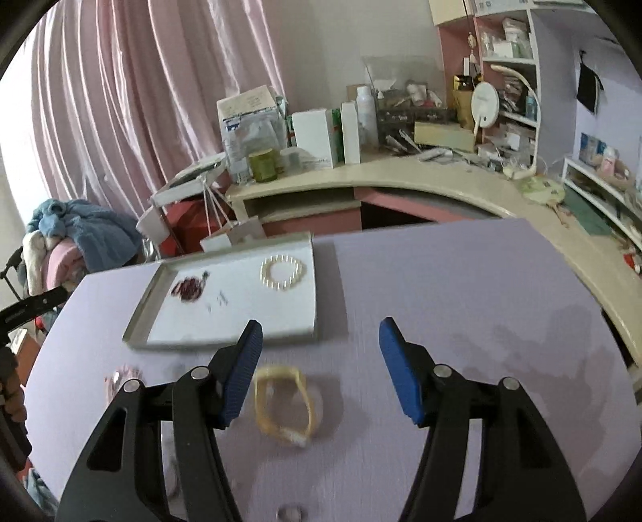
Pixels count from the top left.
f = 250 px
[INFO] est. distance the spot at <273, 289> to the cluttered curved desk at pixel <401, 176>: 47.9 centimeters
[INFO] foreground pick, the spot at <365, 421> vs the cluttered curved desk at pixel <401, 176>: The spot at <365, 421>
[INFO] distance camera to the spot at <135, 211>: 101.0 centimeters
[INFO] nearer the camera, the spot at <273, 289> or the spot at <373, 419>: The spot at <373, 419>
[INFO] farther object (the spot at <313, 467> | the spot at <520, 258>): The spot at <520, 258>
